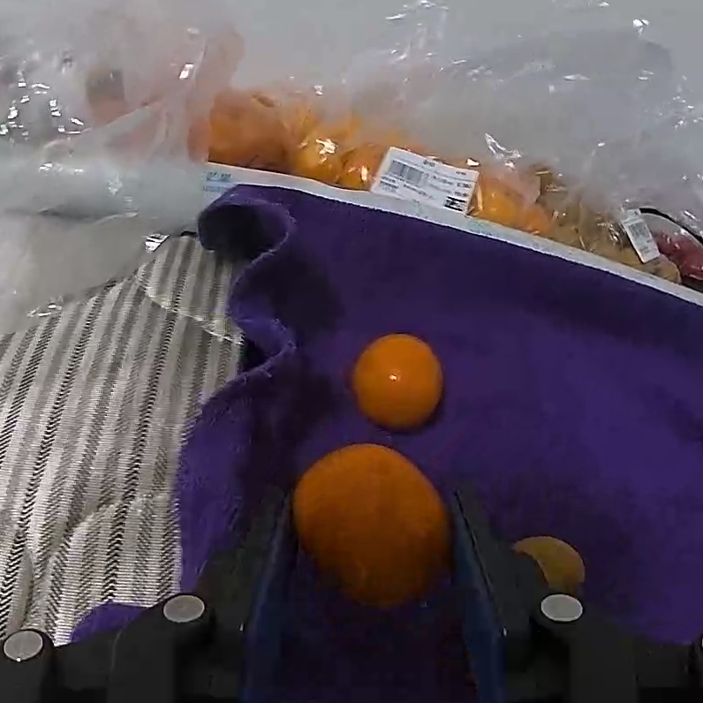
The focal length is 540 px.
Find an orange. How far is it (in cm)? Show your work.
Pixel: (371, 521)
Edge pixels: (313, 464), (433, 583)
Apparent size = √((433 − 313)² + (583 − 464)²) = 169 px
True size ≈ 3.7 cm
Distance = focal length × true size ÷ apparent size = 540 × 3.7 ÷ 169 = 11.8 cm
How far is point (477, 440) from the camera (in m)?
0.199
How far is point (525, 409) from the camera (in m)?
0.218
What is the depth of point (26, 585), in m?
0.120
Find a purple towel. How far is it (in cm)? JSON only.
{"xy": [601, 414], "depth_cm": 23.2}
